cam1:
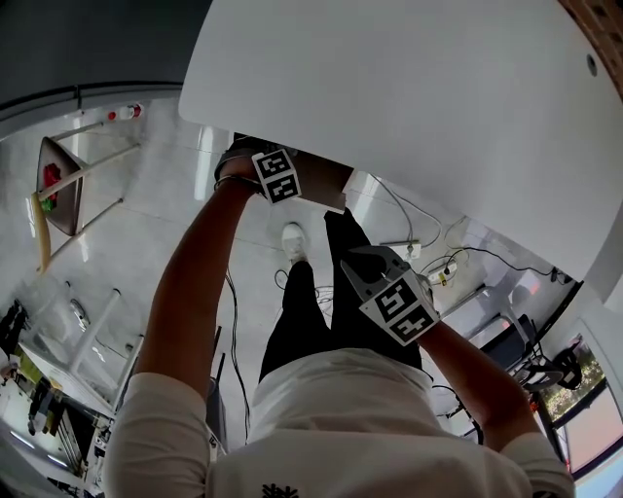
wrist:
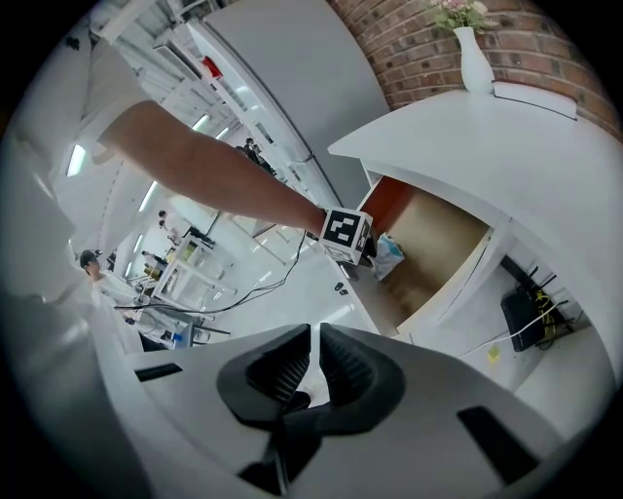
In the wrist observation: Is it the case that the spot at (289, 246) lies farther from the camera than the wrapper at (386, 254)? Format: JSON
{"answer": true}
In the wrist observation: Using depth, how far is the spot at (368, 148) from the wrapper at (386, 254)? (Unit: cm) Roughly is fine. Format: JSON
{"answer_cm": 27}
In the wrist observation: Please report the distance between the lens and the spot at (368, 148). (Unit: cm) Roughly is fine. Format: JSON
{"answer_cm": 21}
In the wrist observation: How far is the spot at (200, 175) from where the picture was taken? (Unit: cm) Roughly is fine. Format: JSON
{"answer_cm": 15}
